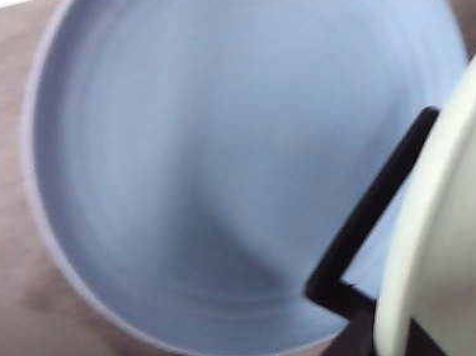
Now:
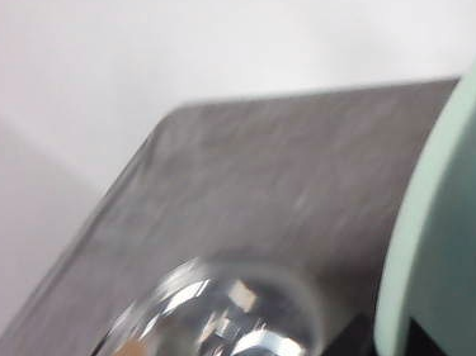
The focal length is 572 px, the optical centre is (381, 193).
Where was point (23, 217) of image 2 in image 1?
out of view
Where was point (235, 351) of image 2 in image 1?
out of view
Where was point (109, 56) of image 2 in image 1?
out of view
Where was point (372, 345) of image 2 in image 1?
on the gripper
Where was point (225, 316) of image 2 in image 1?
out of view
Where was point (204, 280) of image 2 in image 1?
out of view
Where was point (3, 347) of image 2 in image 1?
out of view
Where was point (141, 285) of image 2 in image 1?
out of view
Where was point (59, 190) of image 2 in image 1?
out of view
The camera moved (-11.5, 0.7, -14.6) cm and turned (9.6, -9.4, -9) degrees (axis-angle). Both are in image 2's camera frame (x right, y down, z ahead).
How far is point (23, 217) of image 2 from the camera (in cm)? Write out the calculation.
Same point in image 1: out of view, so can't triangulate
Depth by eye ≈ 143.8 cm
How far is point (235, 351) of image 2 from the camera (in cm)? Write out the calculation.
Same point in image 1: out of view, so can't triangulate
Depth by eye ≈ 49.3 cm
